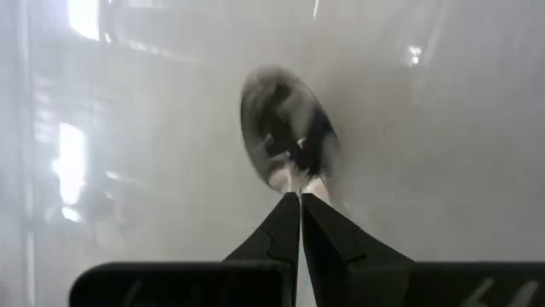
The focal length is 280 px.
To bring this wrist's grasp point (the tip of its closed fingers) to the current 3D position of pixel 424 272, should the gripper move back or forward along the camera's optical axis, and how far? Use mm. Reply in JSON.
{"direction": "back", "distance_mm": 74}

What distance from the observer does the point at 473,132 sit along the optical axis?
110 millimetres

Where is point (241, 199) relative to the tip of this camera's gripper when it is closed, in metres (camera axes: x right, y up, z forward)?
(-0.028, -0.004, 0.037)

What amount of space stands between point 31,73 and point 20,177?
0.076 meters

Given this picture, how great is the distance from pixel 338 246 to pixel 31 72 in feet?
0.687

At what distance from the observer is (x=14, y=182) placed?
19.6 cm

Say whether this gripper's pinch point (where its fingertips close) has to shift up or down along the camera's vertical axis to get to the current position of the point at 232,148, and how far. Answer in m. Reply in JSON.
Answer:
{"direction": "up", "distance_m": 0.023}

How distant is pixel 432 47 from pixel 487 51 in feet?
0.063

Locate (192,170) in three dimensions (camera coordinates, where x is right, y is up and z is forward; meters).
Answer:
(-0.045, -0.008, 0.152)

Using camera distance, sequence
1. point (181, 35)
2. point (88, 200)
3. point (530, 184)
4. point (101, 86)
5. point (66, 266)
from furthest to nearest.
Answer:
1. point (66, 266)
2. point (88, 200)
3. point (101, 86)
4. point (181, 35)
5. point (530, 184)

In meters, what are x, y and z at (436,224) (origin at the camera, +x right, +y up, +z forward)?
(0.072, -0.030, 0.121)

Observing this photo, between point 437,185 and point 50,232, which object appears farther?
point 50,232

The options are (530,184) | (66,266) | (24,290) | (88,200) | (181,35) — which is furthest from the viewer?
(24,290)

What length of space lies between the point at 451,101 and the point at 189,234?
0.148 meters

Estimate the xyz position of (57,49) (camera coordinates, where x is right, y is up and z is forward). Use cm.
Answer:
(-12.8, 6.2, 16.0)

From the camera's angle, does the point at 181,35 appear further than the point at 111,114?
No

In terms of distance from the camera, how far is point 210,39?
13.3cm

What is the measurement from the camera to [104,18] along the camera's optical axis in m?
0.147

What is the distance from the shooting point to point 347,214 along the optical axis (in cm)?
13.2

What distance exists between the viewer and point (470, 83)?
0.350ft

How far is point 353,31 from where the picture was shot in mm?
114

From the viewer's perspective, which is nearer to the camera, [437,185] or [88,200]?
[437,185]

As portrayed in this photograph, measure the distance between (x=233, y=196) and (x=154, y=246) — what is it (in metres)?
0.068

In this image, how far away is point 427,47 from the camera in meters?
0.108

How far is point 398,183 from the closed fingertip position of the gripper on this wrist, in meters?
0.047

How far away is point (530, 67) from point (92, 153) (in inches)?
8.67

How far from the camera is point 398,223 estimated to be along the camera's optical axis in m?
0.126
